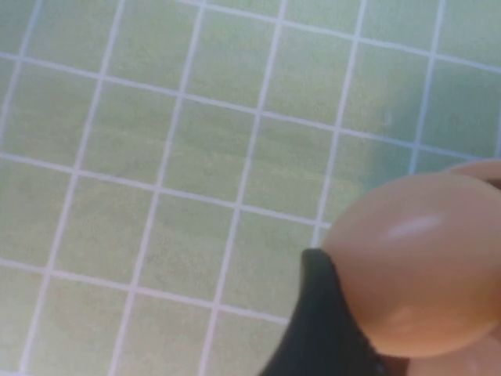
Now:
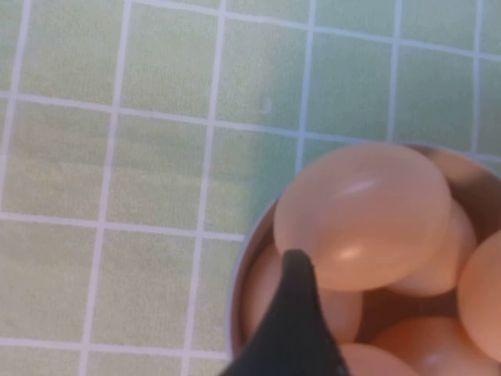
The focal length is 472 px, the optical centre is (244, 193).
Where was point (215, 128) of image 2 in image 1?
[340, 134]
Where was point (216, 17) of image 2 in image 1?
[351, 41]
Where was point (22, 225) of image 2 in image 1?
[177, 198]
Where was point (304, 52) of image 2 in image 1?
[425, 75]
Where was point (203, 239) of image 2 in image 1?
[321, 228]
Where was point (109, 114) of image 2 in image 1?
[253, 116]
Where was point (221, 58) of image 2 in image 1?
[351, 76]
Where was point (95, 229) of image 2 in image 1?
[233, 209]
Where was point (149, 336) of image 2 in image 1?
[268, 304]
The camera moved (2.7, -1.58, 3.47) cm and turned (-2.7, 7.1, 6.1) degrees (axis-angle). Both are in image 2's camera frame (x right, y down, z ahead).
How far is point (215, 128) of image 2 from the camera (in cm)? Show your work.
Match in image 1: (340, 134)
Lens distortion: small
Corrected for the turn = (340, 134) rotated by (2.7, -7.1, -6.1) degrees = (273, 106)
Shift in x = 273 − 215 = 58 px
Pixels from centre = 273 − 244 = 29 px
Depth = (focal length × move right − pixels from centre × move ahead) / shift = (472 × 2.7 − 29 × 3.47) / 58 = (1274.4 − 100.63) / 58 = 1173.77 / 58 = 20.2 cm
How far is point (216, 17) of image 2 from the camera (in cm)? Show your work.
Match in image 1: (351, 41)
Lens distortion: small
Corrected for the turn = (351, 41) rotated by (2.7, -7.1, -6.1) degrees = (274, 12)
Shift in x = 274 − 216 = 58 px
Pixels from centre = 274 − 244 = 30 px
Depth = (focal length × move right − pixels from centre × move ahead) / shift = (472 × 2.7 − 30 × 3.47) / 58 = (1274.4 − 104.1) / 58 = 1170.3 / 58 = 20.2 cm
